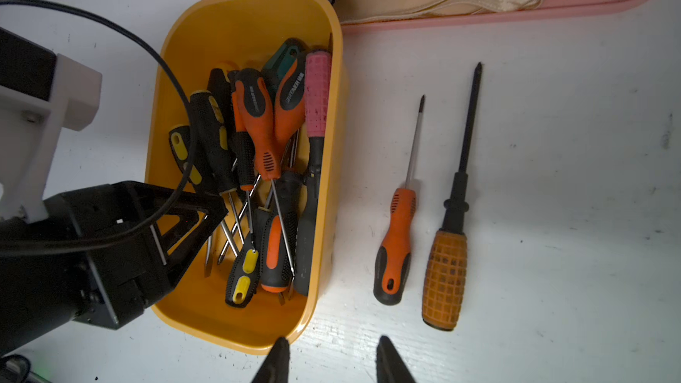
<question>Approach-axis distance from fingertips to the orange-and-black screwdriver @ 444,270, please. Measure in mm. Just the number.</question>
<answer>79</answer>
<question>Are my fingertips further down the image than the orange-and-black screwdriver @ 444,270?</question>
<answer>yes</answer>
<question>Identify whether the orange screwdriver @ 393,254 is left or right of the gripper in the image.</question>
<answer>right</answer>
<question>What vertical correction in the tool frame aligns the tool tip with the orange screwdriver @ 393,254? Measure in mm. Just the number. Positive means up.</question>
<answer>-31</answer>
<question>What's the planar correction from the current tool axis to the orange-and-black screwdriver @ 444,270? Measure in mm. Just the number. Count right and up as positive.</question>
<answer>(80, -32)</answer>
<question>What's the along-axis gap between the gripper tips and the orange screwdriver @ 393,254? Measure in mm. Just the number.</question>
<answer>94</answer>
